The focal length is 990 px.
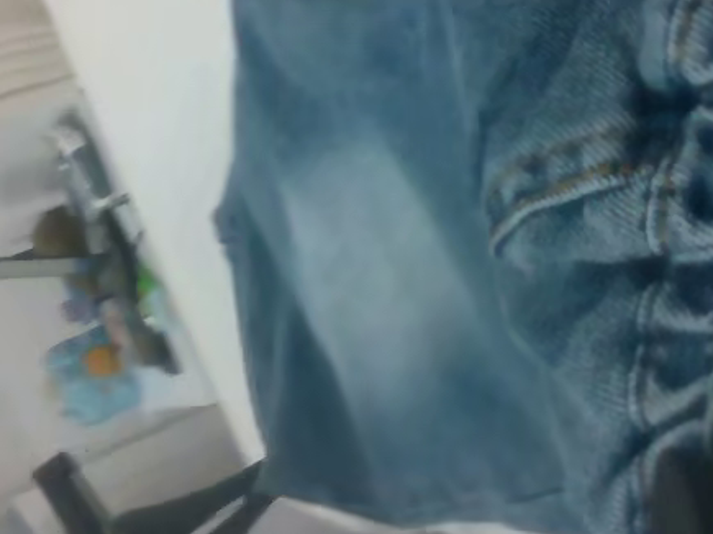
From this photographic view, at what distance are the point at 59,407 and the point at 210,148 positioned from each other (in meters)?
2.777

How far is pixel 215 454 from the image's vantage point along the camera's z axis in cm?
365.5

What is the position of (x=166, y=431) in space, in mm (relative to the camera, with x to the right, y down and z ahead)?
(-686, 595, 3624)

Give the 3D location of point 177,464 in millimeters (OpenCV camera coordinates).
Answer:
(-645, 714, 3629)

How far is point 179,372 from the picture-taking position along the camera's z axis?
2.163 m

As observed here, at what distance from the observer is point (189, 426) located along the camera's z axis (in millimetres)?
3639

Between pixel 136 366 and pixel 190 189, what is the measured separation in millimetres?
2428

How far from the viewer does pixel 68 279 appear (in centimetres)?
306.9

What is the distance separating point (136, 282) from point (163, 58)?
1480mm

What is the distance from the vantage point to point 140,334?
7.778 feet

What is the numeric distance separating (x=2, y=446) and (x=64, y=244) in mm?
1003

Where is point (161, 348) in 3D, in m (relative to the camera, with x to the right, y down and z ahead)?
(-0.420, 0.175, 2.155)

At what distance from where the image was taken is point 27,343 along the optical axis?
3.510m

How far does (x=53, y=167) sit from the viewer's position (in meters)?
2.532

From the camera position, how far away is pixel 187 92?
613 mm

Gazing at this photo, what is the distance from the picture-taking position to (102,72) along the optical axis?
828mm
